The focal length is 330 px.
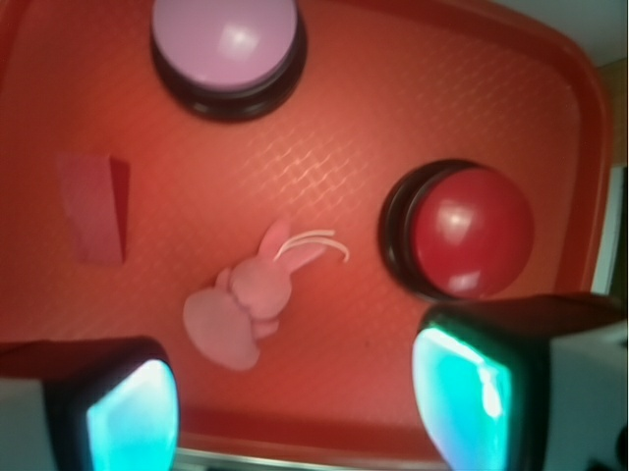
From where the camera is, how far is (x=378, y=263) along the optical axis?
203mm

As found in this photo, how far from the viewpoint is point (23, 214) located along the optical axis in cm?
18.2

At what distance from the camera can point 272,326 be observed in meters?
0.172

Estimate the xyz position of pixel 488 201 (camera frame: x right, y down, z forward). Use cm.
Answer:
(9.4, -1.9, 15.7)

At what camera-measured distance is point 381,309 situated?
8.10 inches

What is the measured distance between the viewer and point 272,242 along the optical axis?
0.184 meters

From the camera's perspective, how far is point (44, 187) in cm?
18.3

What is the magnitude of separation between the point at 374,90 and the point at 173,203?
0.459 ft

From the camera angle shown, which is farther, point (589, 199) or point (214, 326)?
point (589, 199)

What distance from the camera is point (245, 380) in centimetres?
20.1

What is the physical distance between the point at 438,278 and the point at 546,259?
4.45 inches

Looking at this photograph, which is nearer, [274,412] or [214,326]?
[214,326]

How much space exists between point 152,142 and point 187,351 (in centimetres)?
12.7

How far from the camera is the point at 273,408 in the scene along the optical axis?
0.671 ft

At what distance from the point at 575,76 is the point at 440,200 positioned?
6.26 inches

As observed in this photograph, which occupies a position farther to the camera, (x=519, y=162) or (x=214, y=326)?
(x=519, y=162)

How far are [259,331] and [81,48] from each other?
19.5cm

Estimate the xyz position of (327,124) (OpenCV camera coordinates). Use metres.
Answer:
(0.018, -0.070, 0.195)

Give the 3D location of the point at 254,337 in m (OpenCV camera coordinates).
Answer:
(-0.024, 0.051, 0.171)

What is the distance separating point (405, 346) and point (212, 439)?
13.5cm

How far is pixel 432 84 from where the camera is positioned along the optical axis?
0.656 feet
